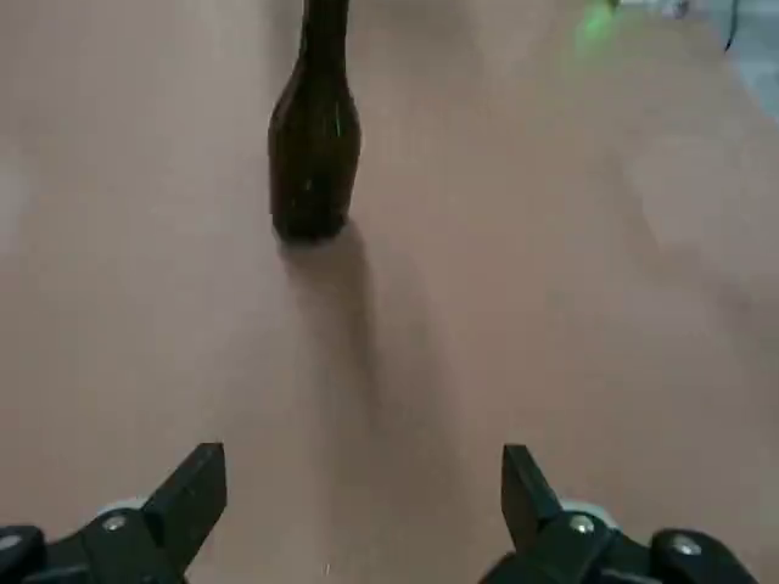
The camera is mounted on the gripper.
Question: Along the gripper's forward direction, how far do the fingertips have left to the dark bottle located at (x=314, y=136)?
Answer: ~0.261 m

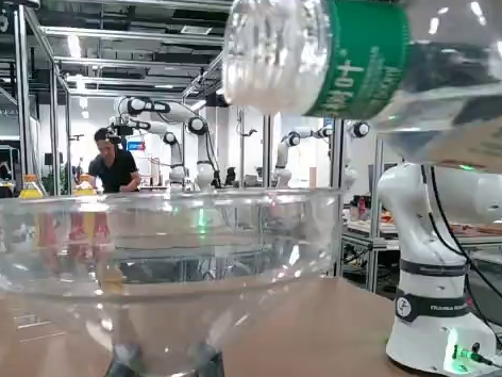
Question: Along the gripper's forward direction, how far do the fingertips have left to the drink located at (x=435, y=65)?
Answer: ~0.044 m

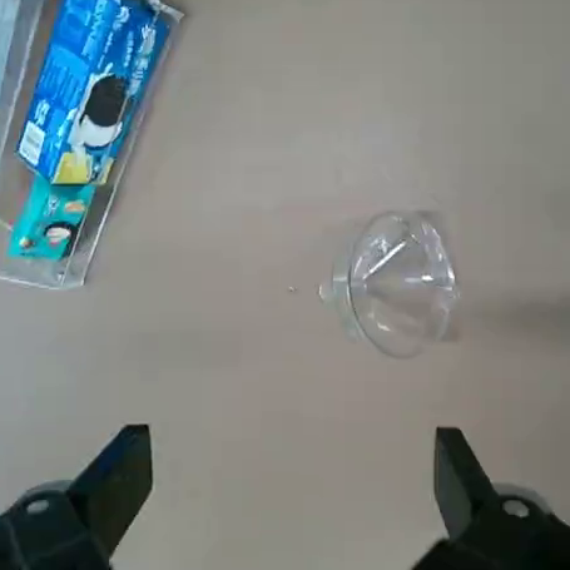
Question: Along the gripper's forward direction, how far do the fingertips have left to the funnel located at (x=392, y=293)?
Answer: ~0.277 m

